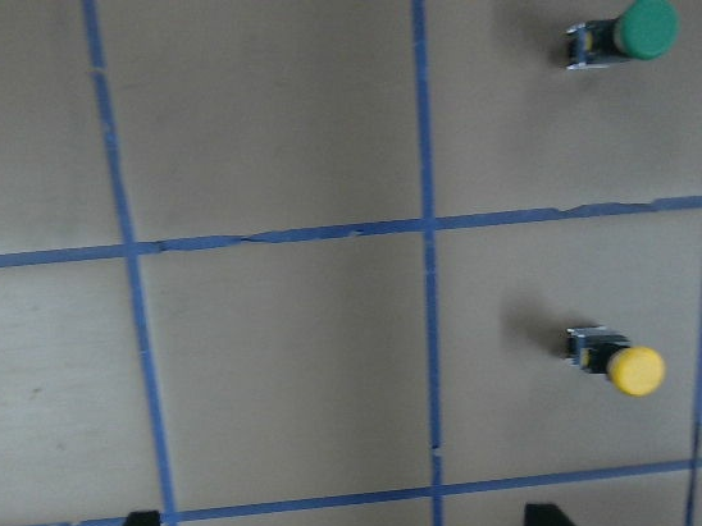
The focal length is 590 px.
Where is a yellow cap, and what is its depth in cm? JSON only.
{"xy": [634, 367], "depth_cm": 43.9}
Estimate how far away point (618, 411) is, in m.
0.528
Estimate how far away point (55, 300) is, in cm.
47.3
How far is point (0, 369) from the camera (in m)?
0.484
